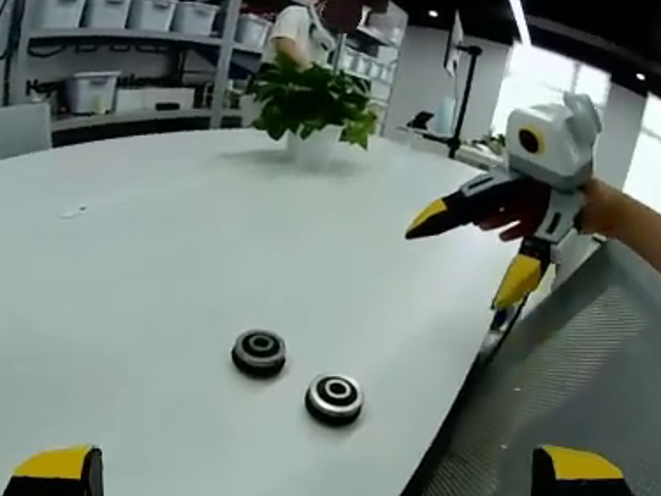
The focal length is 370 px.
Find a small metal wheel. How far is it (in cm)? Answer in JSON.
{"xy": [334, 400], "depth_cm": 26.4}
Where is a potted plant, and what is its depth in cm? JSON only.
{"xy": [315, 106], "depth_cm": 87.1}
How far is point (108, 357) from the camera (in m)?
0.27
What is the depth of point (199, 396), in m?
0.26
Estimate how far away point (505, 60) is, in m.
4.30
